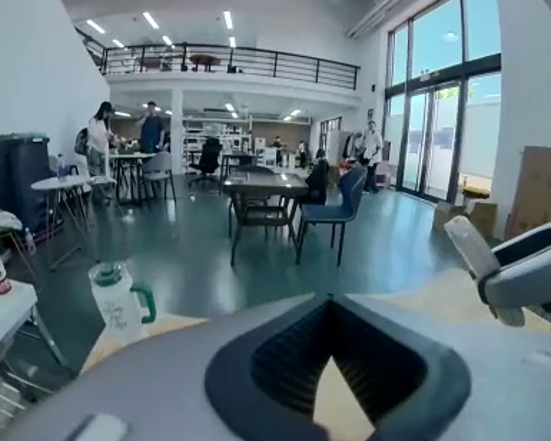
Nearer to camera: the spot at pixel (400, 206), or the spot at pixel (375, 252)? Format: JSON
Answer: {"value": "spot at pixel (375, 252)"}
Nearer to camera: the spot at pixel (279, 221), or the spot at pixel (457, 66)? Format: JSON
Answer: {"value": "spot at pixel (279, 221)"}
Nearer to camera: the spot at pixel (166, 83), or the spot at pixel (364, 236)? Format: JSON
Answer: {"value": "spot at pixel (364, 236)"}
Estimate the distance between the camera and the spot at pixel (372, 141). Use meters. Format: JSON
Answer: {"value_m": 4.33}
